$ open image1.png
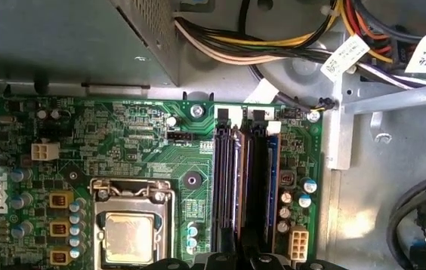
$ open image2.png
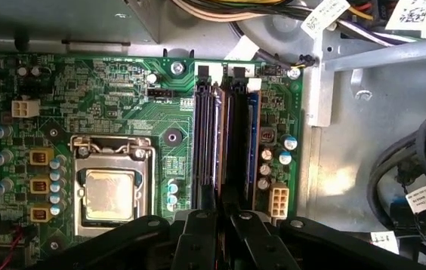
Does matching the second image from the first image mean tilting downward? Yes.
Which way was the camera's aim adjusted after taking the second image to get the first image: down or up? Up.
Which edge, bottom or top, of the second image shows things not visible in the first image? Bottom.
